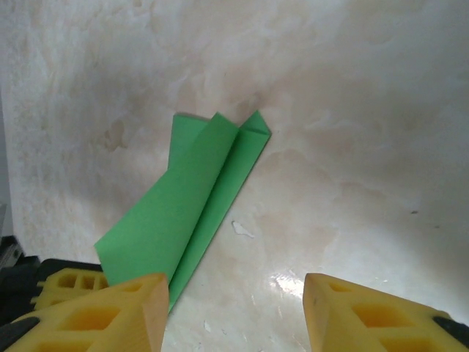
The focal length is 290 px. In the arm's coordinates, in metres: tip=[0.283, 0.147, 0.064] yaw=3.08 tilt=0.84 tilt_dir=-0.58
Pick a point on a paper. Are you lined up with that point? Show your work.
Paper: pixel (198, 199)
Going straight down, the gripper lands at: (317, 249)
Gap right in the image ~ -0.057 m
Gap up in the image ~ 0.021 m
Image right, in the arm's axes = (cos(yaw), sin(yaw)) = (cos(3.08), sin(3.08)) = (-0.998, 0.062)
Image up, in the arm's axes = (-sin(yaw), cos(yaw)) = (-0.062, -0.998)
Move = gap right * image right + gap up * image up = -0.057 * (-0.998, 0.062) + 0.021 * (-0.062, -0.998) = (0.056, -0.024) m
New position = tip + move = (0.283, 0.147) + (0.056, -0.024) = (0.339, 0.123) m
Length of the move = sqrt(0.056**2 + (-0.024)**2) = 0.061 m
Lined up (within 0.02 m)? 0.061 >= 0.02, so no
